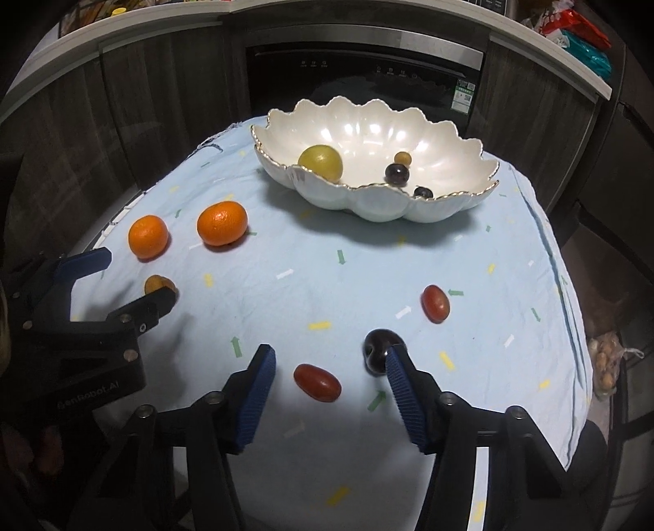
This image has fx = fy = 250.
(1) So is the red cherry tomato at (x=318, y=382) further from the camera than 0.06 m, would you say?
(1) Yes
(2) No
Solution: 1
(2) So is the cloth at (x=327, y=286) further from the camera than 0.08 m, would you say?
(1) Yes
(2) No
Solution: 1
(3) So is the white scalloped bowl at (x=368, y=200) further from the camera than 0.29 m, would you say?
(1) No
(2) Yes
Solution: 1
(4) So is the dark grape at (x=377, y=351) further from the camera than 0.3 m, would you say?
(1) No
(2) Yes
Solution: 1
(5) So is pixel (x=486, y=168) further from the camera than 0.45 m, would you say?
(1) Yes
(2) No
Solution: 2
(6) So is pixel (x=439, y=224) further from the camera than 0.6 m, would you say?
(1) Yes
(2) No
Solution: 2
